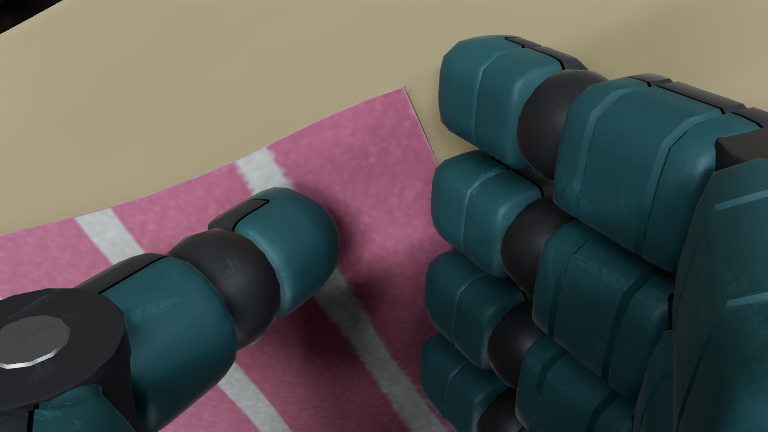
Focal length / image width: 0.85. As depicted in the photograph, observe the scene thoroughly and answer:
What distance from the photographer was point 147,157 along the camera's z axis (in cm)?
17.7

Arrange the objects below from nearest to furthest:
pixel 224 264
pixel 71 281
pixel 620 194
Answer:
pixel 620 194
pixel 224 264
pixel 71 281

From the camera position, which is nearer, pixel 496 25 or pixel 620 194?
pixel 620 194

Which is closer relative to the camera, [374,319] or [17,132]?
[17,132]

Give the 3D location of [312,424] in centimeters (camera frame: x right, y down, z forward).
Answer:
(-2.4, 7.1, 22.3)

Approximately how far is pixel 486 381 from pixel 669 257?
0.080 meters

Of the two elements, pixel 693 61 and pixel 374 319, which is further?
pixel 374 319

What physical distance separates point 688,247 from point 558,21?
8.2 cm

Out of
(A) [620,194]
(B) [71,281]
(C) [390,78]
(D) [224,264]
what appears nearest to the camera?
(A) [620,194]

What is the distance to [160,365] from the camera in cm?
12.1

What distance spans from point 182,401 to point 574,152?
0.087 meters

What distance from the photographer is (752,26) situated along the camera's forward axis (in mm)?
155

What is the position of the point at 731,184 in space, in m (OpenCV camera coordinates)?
(0.044, -0.004, 0.084)

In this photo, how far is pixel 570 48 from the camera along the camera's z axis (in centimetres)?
15.9

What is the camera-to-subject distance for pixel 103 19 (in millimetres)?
159

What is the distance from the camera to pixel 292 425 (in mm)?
224

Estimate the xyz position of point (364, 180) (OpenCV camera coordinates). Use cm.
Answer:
(-0.5, -1.0, 17.8)

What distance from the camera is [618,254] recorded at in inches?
4.73

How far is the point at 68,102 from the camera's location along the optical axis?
17.0 cm

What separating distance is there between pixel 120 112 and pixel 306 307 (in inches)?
2.97

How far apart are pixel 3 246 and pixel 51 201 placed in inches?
0.89

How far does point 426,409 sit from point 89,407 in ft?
0.439

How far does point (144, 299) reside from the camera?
0.411 ft
